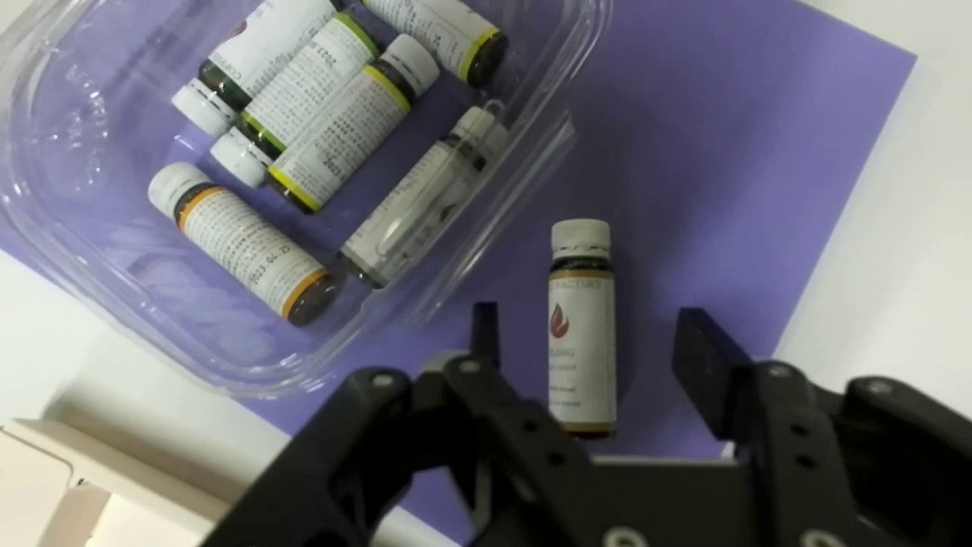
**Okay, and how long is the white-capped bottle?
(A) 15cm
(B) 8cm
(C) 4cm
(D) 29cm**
B

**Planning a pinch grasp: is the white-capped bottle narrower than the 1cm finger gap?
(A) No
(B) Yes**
A

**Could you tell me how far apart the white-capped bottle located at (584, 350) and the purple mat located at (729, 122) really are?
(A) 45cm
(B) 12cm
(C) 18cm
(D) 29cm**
B

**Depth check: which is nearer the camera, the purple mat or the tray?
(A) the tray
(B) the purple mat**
A

